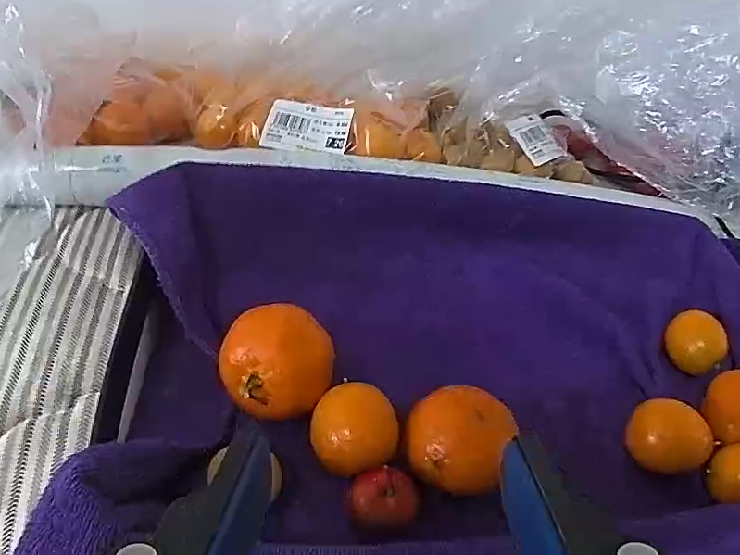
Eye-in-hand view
Which would take fewer copies to span the length of a table: the orange fruit at pixel <274, 363> or the small red fruit at pixel <382, 501>?
A. the orange fruit
B. the small red fruit
A
Suppose the lens faces south horizontally: is the purple towel at pixel <532, 296> more to the east or west of the image centre?
A. west
B. east
A
If a list named the orange fruit at pixel <274, 363> as the compact one and the small red fruit at pixel <382, 501> as the bulky one, would the list contain an error?
A. no
B. yes
B
